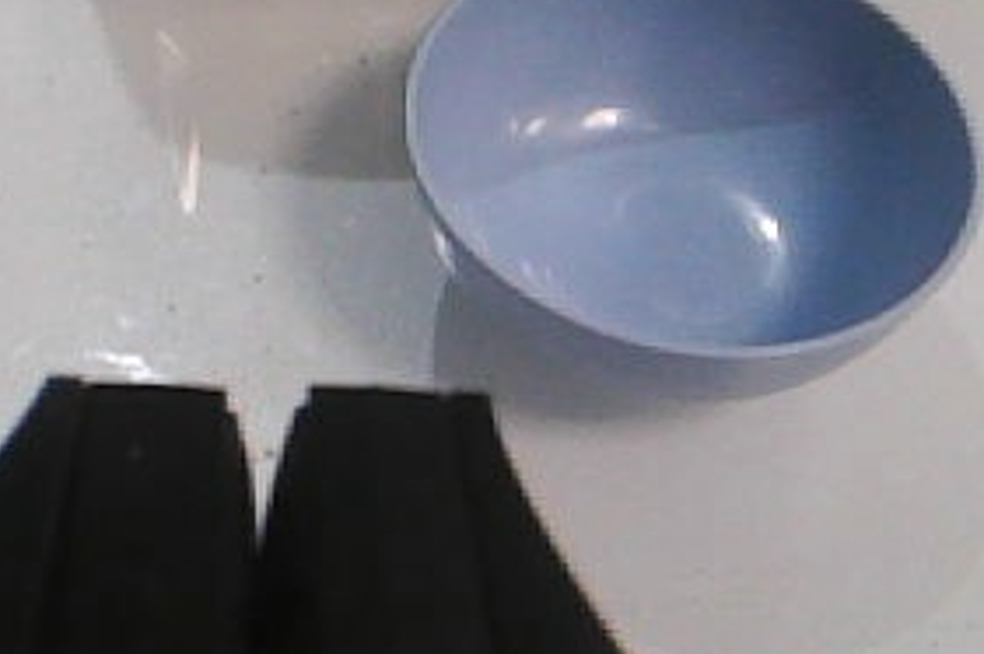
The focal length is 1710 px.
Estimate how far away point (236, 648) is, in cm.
8.9
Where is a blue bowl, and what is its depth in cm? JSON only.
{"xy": [695, 159], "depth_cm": 46.5}
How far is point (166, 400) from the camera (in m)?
0.114
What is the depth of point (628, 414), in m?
0.422
